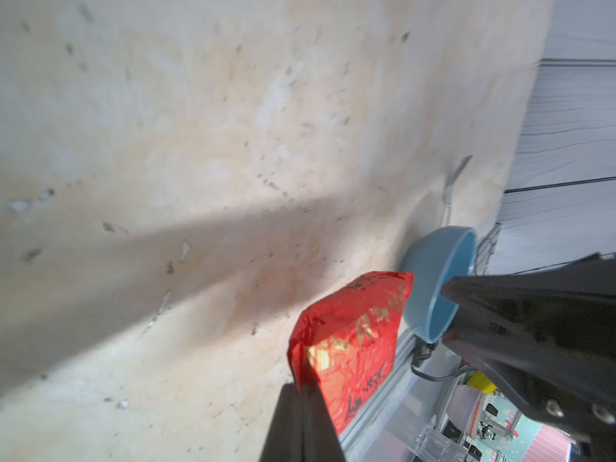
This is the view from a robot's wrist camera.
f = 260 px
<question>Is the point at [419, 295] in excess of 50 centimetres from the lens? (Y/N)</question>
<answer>N</answer>
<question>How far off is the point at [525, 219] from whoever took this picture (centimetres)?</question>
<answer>That's 58.1 centimetres.</answer>
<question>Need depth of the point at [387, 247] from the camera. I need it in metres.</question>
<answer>0.232 metres, roughly.</answer>
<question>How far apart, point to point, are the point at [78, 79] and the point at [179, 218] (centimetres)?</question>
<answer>That's roughly 4.6 centimetres.</answer>
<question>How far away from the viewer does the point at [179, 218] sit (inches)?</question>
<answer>I'd say 3.8 inches.</answer>
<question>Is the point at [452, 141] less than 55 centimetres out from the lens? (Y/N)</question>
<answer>Y</answer>
